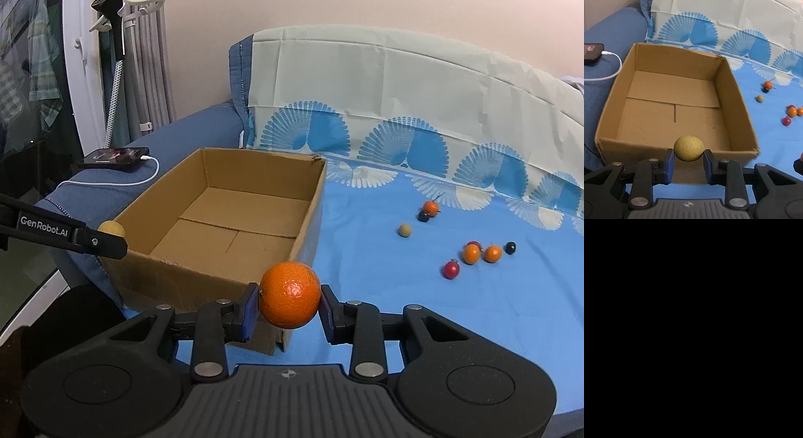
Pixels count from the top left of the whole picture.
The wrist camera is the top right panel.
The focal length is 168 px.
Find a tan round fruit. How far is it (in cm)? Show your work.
Pixel: (688, 147)
Opposite edges: (682, 161), (694, 136)
Apparent size = sqrt((694 - 682)^2 + (161 - 136)^2) = 28 px
True size ≈ 2.5 cm
Distance from the camera = focal length * true size / apparent size = 168 * 2.5 / 28 = 15.0 cm
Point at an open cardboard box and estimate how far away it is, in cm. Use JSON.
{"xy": [723, 95], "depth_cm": 47.7}
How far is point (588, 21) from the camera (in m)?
0.81
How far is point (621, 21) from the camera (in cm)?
51.0
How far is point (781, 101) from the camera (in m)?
0.63
